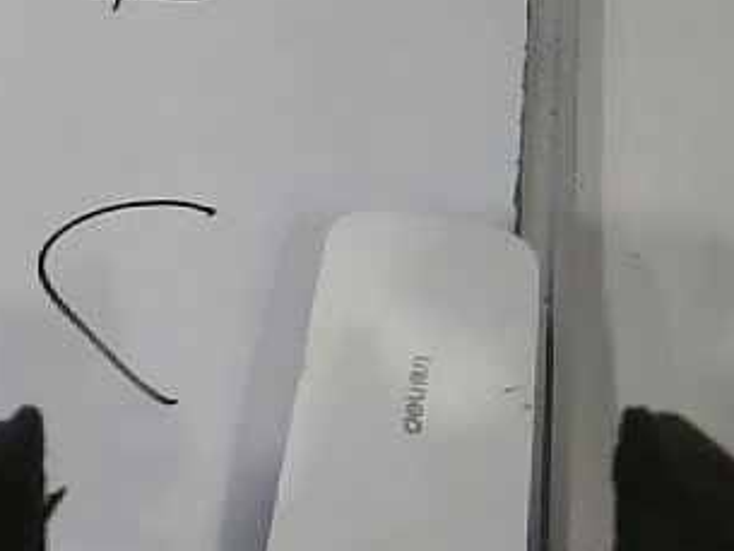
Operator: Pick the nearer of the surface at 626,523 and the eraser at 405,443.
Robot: the surface at 626,523
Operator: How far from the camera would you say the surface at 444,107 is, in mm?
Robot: around 401 mm
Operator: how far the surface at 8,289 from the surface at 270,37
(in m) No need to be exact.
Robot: around 0.13 m
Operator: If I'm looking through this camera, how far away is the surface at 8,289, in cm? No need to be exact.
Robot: around 35 cm
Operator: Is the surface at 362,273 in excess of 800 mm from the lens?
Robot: no
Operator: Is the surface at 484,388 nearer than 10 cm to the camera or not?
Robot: no
